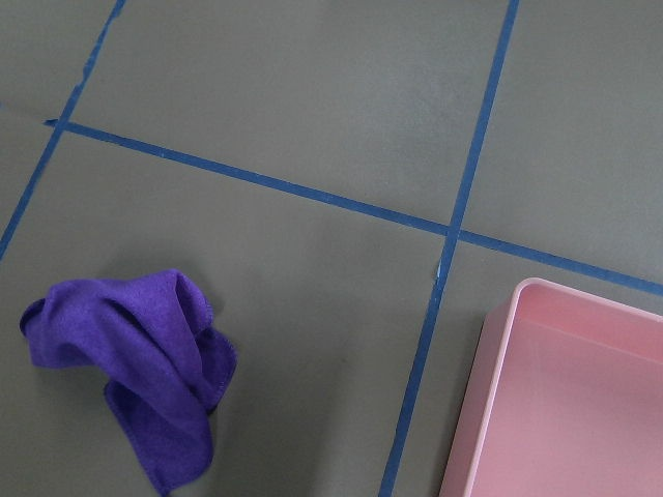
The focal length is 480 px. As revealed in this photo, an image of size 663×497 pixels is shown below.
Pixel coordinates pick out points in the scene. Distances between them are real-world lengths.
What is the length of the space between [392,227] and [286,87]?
18.0 cm

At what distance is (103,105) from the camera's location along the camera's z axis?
48.8 centimetres

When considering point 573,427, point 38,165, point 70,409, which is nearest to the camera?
point 573,427

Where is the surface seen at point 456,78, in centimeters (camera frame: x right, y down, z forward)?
(12.3, -16.8, 47.8)

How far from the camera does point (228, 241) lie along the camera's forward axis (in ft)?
1.470

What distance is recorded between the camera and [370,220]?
0.446 meters

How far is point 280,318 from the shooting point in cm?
42.9

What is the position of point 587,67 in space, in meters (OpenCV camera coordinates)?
(0.253, -0.178, 0.474)

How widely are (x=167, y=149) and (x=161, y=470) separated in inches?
11.52

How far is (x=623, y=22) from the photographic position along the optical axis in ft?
1.591

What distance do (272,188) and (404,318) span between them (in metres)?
0.173

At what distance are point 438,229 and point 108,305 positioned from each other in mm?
282

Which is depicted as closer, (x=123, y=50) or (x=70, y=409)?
(x=70, y=409)

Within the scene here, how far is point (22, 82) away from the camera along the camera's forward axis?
1.639 feet

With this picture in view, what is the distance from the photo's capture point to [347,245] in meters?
0.441

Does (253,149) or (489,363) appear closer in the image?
(489,363)

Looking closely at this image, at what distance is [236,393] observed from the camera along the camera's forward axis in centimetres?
41.5

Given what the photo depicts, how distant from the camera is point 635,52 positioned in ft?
1.563

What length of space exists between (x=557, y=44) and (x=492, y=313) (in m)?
0.291

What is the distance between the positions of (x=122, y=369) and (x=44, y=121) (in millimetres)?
288

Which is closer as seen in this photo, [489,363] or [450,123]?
[489,363]

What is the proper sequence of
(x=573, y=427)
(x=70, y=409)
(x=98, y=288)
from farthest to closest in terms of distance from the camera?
1. (x=70, y=409)
2. (x=573, y=427)
3. (x=98, y=288)

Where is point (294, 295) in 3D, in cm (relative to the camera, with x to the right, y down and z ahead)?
(-3.4, 4.4, 43.3)
